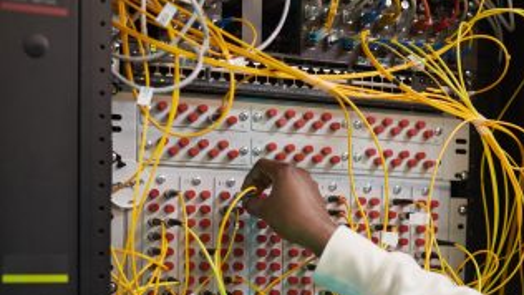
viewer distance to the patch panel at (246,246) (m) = 1.84
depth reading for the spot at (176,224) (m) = 1.79
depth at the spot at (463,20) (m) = 1.93
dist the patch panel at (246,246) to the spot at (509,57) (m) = 0.50
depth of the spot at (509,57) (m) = 1.97
